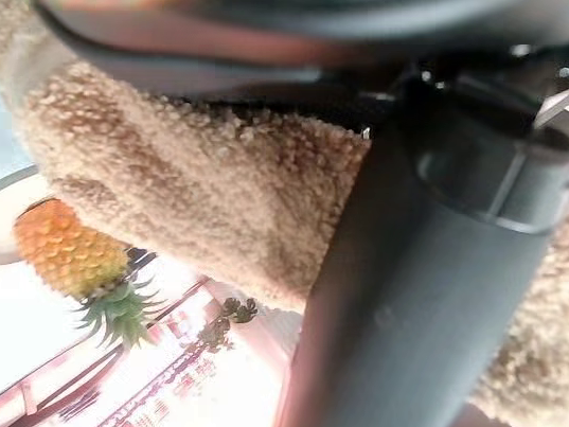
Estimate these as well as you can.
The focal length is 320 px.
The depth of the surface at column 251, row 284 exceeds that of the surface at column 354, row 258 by 5.3cm.
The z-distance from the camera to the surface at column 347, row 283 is 6.5cm.
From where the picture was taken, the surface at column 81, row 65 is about 9.6cm away.
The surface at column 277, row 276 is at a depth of 10.7cm.
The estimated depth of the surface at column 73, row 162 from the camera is 10.6cm.
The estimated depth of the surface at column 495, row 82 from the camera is 5.0cm.
